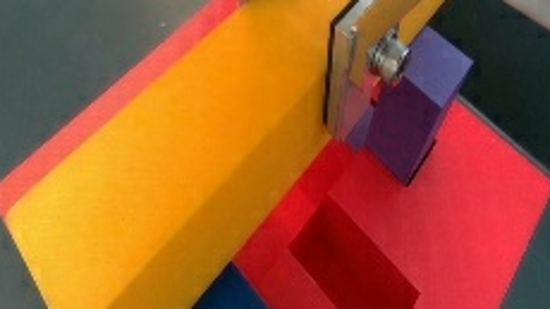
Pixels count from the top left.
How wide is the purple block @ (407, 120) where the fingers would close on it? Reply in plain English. My estimate is 0.030 m.
